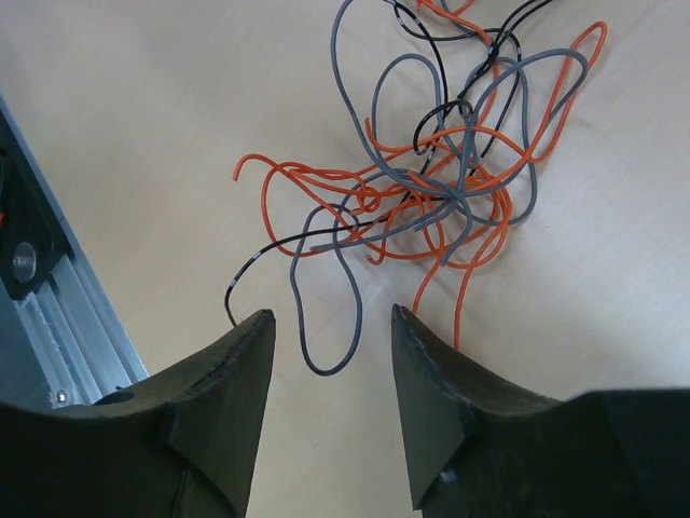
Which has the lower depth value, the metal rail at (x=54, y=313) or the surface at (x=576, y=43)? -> surface at (x=576, y=43)
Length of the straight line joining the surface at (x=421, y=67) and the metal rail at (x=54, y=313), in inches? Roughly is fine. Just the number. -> 12
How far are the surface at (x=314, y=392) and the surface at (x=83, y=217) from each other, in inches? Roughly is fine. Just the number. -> 8
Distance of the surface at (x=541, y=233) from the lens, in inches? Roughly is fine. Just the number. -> 7
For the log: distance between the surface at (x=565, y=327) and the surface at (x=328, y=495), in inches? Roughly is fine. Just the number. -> 5
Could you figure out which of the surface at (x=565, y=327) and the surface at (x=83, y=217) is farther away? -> surface at (x=83, y=217)
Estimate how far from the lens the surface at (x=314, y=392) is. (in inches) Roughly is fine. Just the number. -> 8
